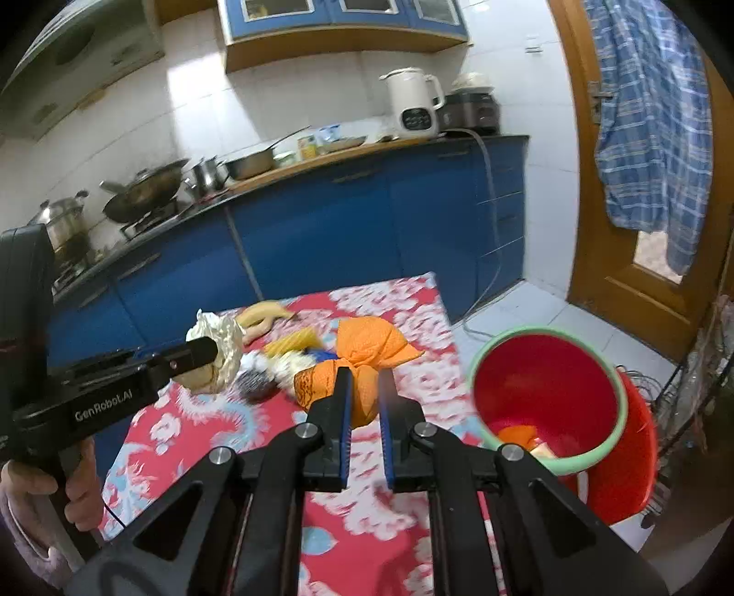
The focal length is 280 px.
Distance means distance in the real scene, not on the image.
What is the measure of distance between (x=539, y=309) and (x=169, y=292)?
4.863 ft

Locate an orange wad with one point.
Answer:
(352,361)

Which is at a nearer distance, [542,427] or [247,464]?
[247,464]

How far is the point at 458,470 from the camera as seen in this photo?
0.202 feet

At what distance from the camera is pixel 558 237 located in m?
1.08

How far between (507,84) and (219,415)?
1.55m

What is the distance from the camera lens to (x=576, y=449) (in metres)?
0.34

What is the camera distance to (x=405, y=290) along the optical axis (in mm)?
543

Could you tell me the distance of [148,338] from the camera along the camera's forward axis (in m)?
0.64

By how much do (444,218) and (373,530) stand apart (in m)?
0.96

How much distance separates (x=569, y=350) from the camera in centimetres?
36.2

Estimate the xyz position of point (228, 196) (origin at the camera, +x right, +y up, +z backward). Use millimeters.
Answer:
(-335, 264, -597)

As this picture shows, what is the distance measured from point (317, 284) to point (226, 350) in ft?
2.21

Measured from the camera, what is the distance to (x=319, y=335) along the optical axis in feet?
1.57

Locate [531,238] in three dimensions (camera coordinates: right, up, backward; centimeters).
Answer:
(84.4, 33.3, -122.9)

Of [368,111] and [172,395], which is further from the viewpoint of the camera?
[368,111]

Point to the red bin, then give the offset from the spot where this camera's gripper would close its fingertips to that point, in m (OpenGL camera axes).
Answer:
(547, 394), offset (0.333, -0.130, -0.290)

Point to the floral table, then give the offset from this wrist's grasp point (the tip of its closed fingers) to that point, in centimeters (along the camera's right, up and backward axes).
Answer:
[377,527], offset (1.0, -17.4, -7.5)

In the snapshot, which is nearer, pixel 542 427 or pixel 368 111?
pixel 542 427

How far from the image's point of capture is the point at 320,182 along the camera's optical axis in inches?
27.86
